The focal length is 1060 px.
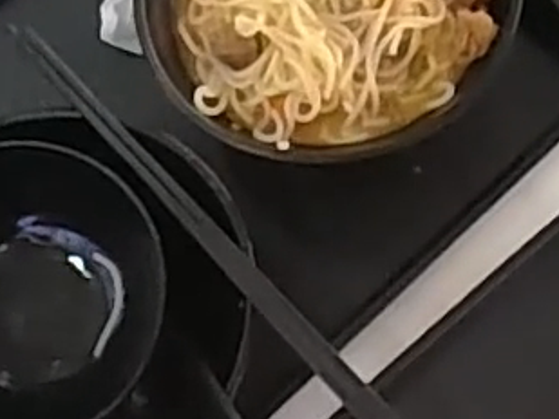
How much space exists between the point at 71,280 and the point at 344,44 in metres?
0.176

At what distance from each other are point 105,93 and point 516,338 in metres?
0.256

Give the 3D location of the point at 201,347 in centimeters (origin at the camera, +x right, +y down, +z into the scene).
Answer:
(-3.5, 6.3, 48.7)

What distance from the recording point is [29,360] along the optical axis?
0.505 meters

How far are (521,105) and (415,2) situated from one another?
0.285 feet

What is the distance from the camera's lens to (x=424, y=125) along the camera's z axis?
51.6 cm

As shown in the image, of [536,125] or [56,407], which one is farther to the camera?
[536,125]

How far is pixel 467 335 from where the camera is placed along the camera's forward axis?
1.720ft

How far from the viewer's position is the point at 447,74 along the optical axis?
1.736 feet

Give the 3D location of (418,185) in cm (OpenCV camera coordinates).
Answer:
(7.5, -1.3, 57.0)

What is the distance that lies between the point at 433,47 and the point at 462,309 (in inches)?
5.27

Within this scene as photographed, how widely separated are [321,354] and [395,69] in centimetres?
14.9

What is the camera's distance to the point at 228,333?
48.4 cm

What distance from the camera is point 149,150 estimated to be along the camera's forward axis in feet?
1.665

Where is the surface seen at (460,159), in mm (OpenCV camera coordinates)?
(98, -27, 568)

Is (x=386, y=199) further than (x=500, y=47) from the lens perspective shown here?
Yes

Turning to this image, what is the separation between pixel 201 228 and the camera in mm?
494

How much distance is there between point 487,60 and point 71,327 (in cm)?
24.0

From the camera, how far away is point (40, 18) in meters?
0.609

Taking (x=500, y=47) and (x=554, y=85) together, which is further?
(x=554, y=85)

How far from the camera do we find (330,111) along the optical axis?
0.525m
